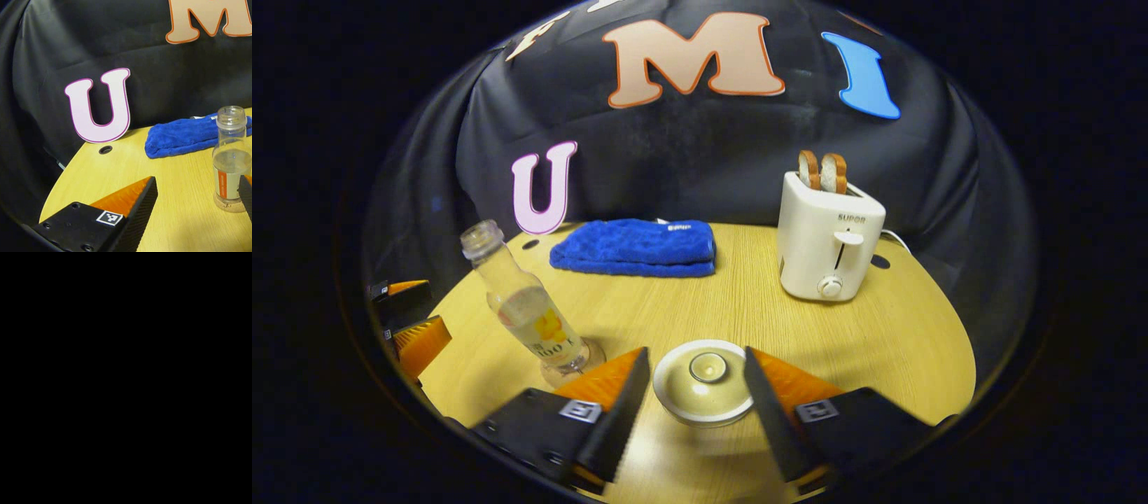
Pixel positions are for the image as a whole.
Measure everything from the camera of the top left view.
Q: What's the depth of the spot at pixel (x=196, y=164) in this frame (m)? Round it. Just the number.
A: 0.34
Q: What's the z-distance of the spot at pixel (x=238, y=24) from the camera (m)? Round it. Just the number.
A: 0.33
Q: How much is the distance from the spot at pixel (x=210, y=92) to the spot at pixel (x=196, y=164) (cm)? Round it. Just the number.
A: 33
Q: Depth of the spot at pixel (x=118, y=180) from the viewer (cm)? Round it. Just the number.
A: 38
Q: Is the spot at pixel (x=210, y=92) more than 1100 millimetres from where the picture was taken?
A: no
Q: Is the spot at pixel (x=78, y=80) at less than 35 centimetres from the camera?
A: no
